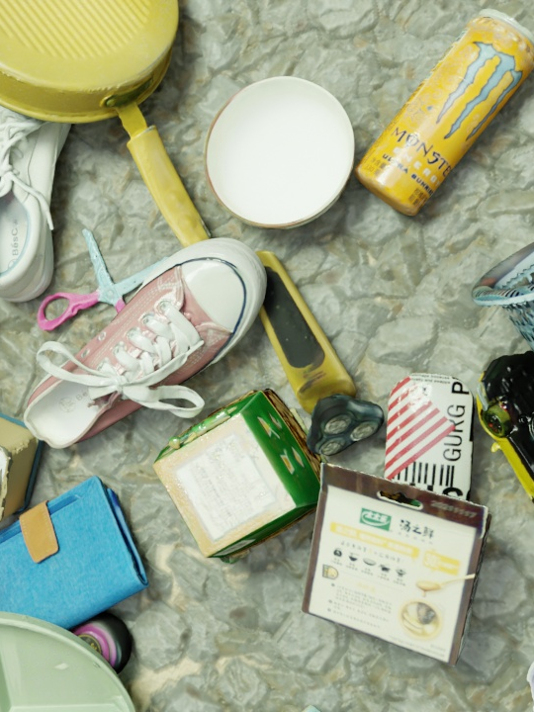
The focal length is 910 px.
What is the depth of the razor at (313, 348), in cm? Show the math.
Edges: (267, 251), (343, 450)
Physical size across the line of sight: about 16.4 cm
Size in the image = sqrt((343 - 267)^2 + (450 - 251)^2) = 213 px
Depth = focal length * physical size / size in the image = 910 * 16.4 / 213 = 70.1 cm
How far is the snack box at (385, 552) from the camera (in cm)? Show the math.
Edges: (312, 540), (476, 585)
Physical size across the line of sight: about 12.0 cm
Size in the image = sqrt((476 - 312)^2 + (585 - 540)^2) = 170 px
Depth = focal length * physical size / size in the image = 910 * 12.0 / 170 = 64.2 cm
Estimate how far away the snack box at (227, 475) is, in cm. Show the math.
Edges: (178, 509), (306, 435)
Physical size across the line of sight: about 11.2 cm
Size in the image = sqrt((306 - 178)^2 + (509 - 435)^2) = 148 px
Depth = focal length * physical size / size in the image = 910 * 11.2 / 148 = 68.9 cm
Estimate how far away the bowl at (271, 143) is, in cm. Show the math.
Edges: (279, 76), (279, 228)
Physical size across the line of sight: about 11.7 cm
Size in the image = 228 - 76 = 152 px
Depth = focal length * physical size / size in the image = 910 * 11.7 / 152 = 70.0 cm
